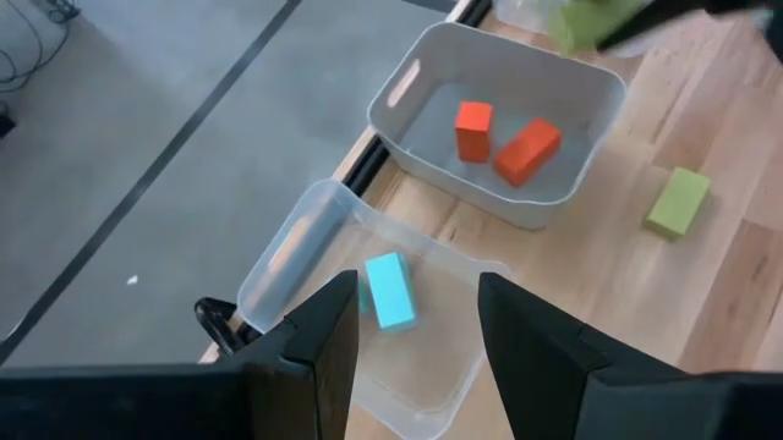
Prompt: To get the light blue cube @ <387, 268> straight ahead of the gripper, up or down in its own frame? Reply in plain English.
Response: Move down.

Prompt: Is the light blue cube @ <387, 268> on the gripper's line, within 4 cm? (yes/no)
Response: No

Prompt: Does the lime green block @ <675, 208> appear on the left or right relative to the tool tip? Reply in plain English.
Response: I'm going with right.

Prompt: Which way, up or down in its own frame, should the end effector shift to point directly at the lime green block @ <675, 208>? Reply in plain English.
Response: Move the gripper down.

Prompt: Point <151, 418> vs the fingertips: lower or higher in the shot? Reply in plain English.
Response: In the shot, point <151, 418> appears lower than the fingertips.

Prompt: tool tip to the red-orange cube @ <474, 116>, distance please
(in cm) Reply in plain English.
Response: I estimate 28 cm.

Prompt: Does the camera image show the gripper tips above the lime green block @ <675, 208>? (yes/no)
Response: No.

